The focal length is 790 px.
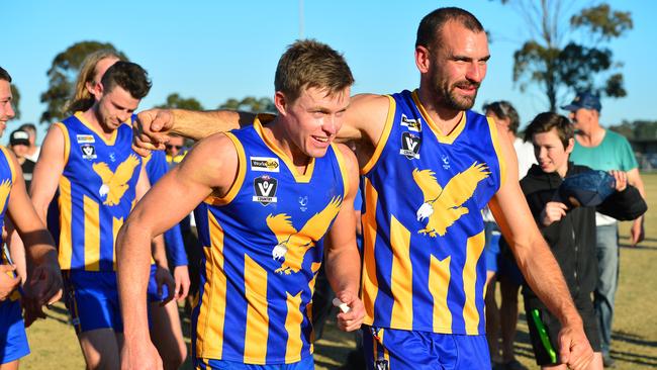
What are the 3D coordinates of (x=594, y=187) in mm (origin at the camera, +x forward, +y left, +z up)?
(5059, -1696, -16)

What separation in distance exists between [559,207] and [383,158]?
173 centimetres

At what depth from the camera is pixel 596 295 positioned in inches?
306

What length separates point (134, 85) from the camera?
209 inches

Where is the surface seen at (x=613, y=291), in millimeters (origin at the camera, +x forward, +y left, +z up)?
(7730, -2769, -1038)

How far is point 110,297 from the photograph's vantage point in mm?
5305

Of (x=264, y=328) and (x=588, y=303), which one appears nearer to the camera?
(x=264, y=328)

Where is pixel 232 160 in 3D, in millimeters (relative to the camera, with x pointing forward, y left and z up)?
(3326, 400, 104)

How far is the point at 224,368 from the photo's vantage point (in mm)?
3447

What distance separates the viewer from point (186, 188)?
320 centimetres

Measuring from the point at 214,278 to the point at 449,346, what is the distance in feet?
3.83

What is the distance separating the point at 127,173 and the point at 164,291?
2.92ft

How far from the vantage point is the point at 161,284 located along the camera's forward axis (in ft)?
18.0

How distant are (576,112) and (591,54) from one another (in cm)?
3787

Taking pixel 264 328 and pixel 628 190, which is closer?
pixel 264 328

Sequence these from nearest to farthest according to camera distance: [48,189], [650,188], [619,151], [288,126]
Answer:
[288,126]
[48,189]
[619,151]
[650,188]

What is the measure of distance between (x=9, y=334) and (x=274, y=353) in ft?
6.10

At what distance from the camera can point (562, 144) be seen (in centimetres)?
573

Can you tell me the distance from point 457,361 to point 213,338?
3.76ft

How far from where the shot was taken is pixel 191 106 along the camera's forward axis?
52.8 metres

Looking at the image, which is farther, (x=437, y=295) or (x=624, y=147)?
(x=624, y=147)

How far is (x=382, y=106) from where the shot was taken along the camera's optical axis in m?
3.89

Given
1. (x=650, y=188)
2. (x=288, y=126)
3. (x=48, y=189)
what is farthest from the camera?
(x=650, y=188)
